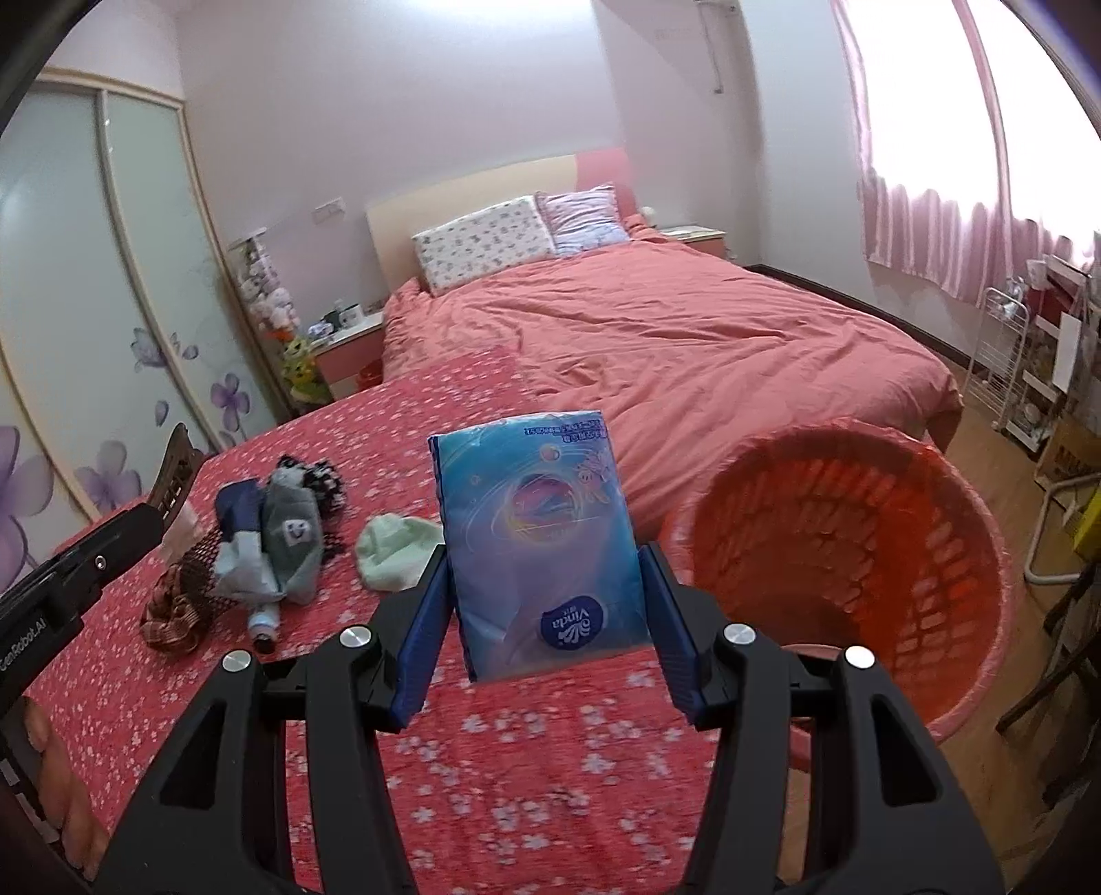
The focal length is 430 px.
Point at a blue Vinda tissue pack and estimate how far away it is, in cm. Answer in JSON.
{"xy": [541, 538], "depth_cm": 10.6}
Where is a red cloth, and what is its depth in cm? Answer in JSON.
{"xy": [517, 792], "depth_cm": 14.3}
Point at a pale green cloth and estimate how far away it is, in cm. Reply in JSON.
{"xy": [396, 551], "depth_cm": 27.4}
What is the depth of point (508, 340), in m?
1.21
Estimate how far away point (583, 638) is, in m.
0.10
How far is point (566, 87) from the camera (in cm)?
171.8
